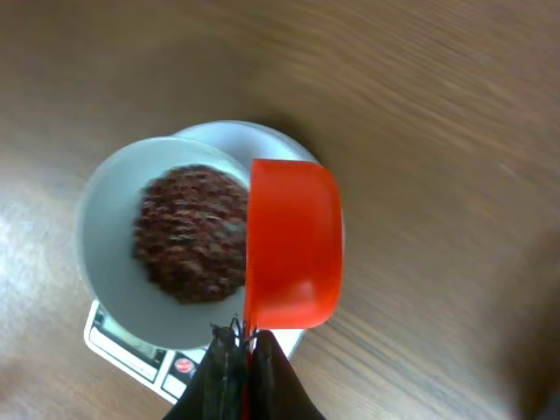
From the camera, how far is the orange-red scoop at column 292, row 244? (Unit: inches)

4.3 in.

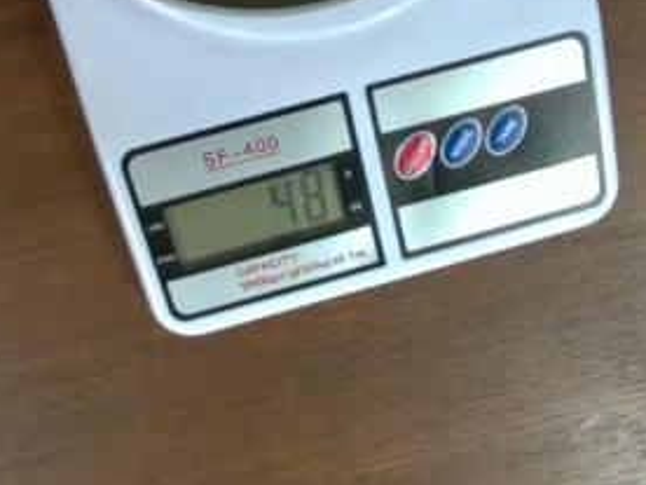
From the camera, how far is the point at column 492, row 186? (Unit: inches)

9.3 in.

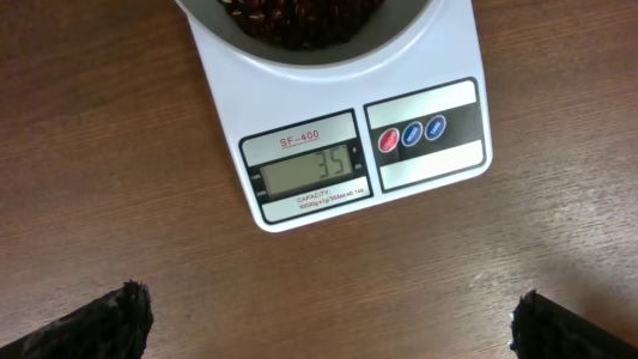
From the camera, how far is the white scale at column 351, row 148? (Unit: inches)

8.9 in.

